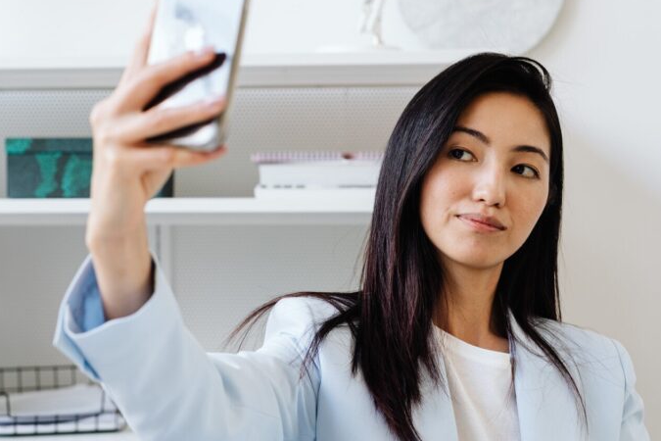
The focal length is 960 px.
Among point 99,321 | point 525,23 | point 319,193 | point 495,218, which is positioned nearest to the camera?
point 99,321

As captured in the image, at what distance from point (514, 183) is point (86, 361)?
2.12ft

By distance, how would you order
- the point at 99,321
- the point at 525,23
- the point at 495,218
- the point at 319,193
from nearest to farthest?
the point at 99,321
the point at 495,218
the point at 319,193
the point at 525,23

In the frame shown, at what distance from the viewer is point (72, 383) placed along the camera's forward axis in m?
2.04

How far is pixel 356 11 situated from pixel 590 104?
52cm

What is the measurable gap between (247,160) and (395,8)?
1.46 ft

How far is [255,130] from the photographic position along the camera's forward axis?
2.06 m

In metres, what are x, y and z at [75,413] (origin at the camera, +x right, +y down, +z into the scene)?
(-0.49, 0.37, 1.82)

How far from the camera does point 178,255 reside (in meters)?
2.05

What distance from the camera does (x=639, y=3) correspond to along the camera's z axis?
6.66ft

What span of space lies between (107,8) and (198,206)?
606mm

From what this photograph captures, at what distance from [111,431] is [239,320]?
14.6 inches

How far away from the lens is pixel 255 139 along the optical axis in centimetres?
206

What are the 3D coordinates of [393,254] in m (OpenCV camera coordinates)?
(0.08, 0.04, 1.19)

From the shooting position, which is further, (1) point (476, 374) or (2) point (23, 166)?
(2) point (23, 166)

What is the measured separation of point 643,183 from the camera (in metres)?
2.02

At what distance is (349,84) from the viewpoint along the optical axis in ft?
6.59

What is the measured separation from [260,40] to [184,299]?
57cm

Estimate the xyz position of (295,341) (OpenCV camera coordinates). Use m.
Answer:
(-0.04, 0.14, 1.09)

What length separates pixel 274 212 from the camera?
5.51 ft

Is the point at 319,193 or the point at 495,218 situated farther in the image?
the point at 319,193

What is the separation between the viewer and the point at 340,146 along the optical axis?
205 cm

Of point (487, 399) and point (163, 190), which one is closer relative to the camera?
point (487, 399)
